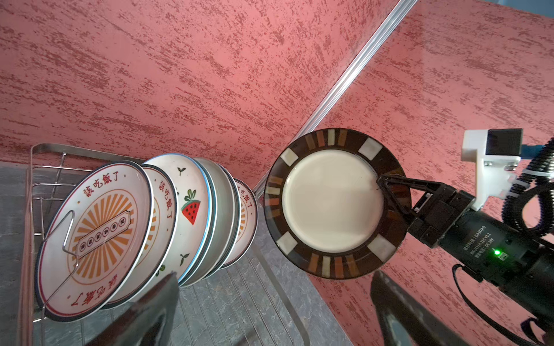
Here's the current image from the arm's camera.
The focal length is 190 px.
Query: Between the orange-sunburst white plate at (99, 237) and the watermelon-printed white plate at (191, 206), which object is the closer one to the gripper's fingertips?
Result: the watermelon-printed white plate
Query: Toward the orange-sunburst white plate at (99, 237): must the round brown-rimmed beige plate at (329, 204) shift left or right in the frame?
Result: left
